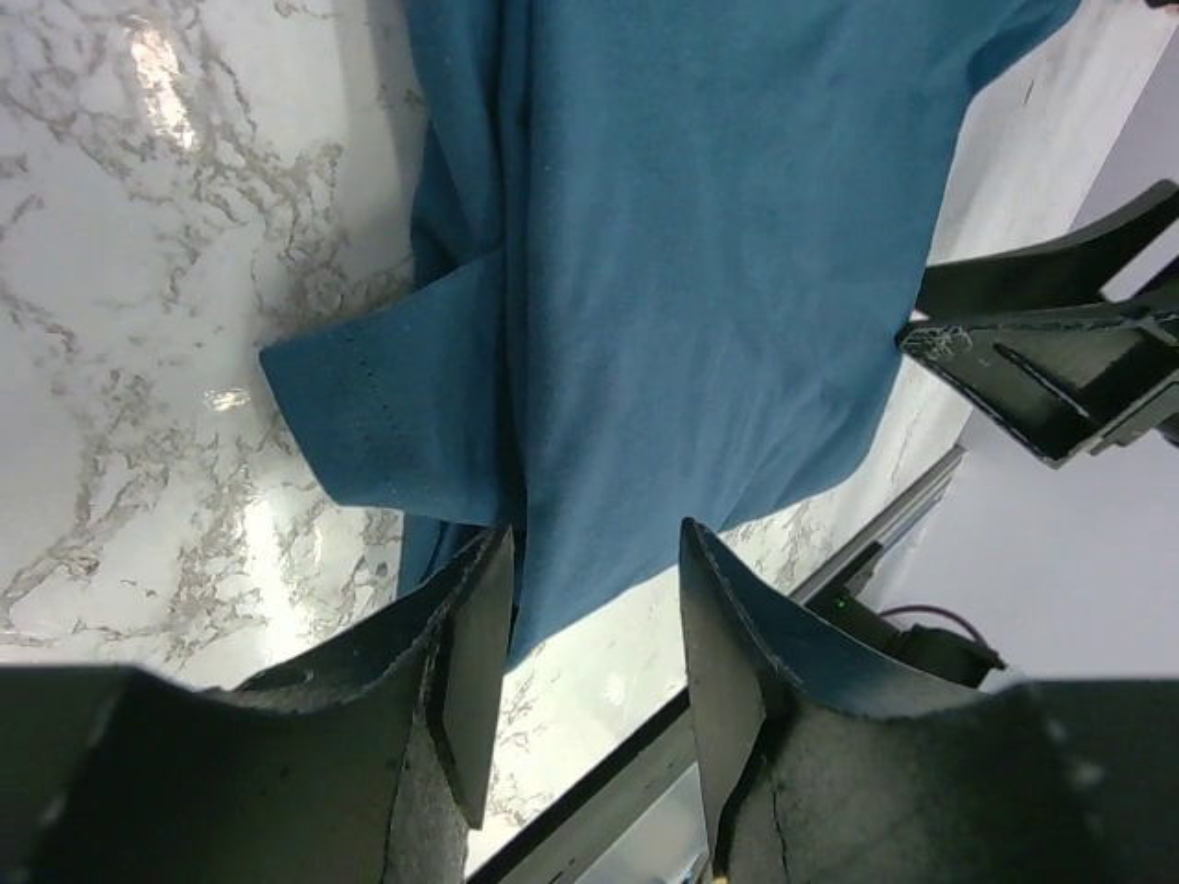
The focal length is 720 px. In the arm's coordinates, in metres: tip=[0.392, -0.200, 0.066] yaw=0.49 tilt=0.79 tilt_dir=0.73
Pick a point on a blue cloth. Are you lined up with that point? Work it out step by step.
Blue cloth: at (677, 203)
Spot straight below the gripper: (546, 500)
Error right in the picture ≈ 0.054 m
Error up in the picture ≈ 0.047 m
Picture right, in the arm's axes = (cos(yaw), sin(yaw)) = (cos(0.49), sin(0.49)) = (0.882, 0.471)
Picture up, in the arm's axes = (-sin(yaw), cos(yaw)) = (-0.471, 0.882)
Move = error right × picture right + error up × picture up = 0.054 × (0.882, 0.471) + 0.047 × (-0.471, 0.882) = (0.025, 0.067) m
Target = tip + move = (0.392, -0.200) + (0.025, 0.067) = (0.417, -0.133) m
Distance to move = √(0.025² + 0.067²) = 0.072 m
Lined up (within 0.02 m)? 0.072 ≥ 0.02, so no
